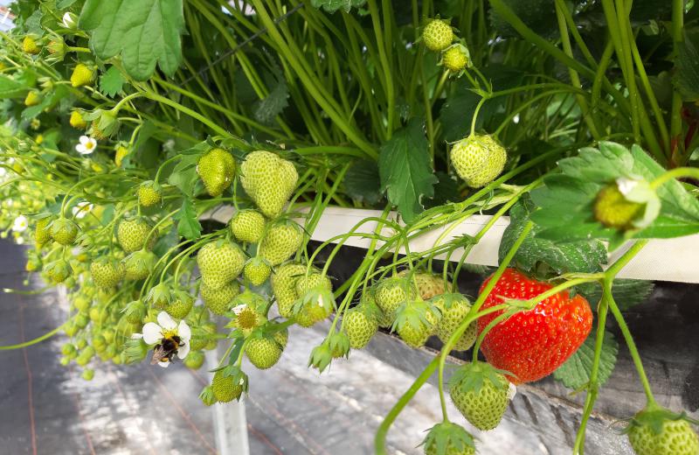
Given the green strawberry leaf @ (x=549, y=248) and the large green leaf @ (x=407, y=169), the farther one from the lens is the large green leaf.
To fit around the ripe red strawberry @ (x=533, y=328), the fingers should spread 0.05 metres.
The distance of the white strawberry flower @ (x=165, y=333) from the ripe red strawberry @ (x=533, y=328) is about 0.21 metres.
As for the ripe red strawberry @ (x=533, y=328) and the white strawberry flower @ (x=165, y=333), the farther away is the white strawberry flower.
In reality, the unripe green strawberry @ (x=480, y=394) is 0.02 metres wide.
The range from the camera to the unripe green strawberry @ (x=480, y=394) is 0.30 metres.
From the image, the width of the white strawberry flower @ (x=165, y=333) is estimated at 0.03 metres.
